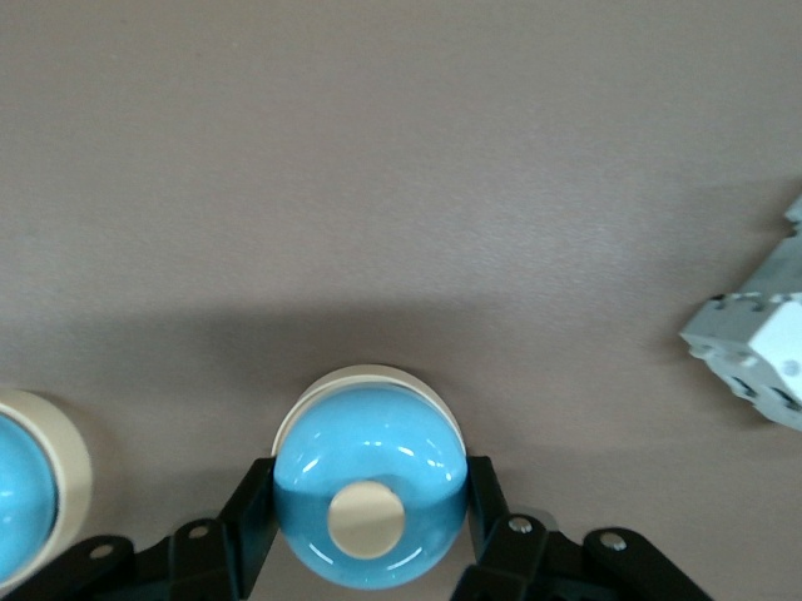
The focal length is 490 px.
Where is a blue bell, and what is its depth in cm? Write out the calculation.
Position in the image: (371, 481)
Edge pixels: (275, 477), (465, 477)
Size in pixels = 465 - 275 = 190 px
Actual size ≈ 5.1 cm
Distance = focal length × actual size / size in pixels = 490 × 5.1 / 190 = 13.2 cm
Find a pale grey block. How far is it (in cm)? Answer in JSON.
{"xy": [757, 344], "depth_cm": 12.4}
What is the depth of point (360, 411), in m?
0.13
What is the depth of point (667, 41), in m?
0.16
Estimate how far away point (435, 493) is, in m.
0.12
